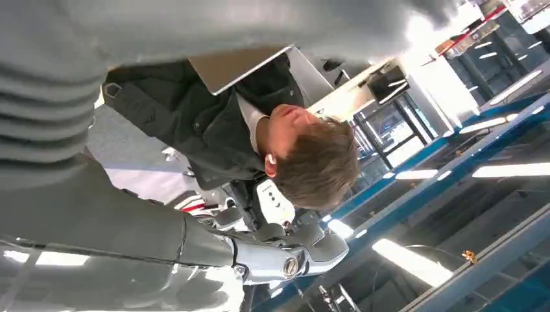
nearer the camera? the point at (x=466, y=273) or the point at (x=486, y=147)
point at (x=466, y=273)

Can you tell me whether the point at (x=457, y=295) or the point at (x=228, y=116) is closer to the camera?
point at (x=228, y=116)

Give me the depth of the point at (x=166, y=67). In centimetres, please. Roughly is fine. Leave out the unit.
61

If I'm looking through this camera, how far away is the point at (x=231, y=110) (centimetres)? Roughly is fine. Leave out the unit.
64

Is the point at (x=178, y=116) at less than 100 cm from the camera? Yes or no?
Yes

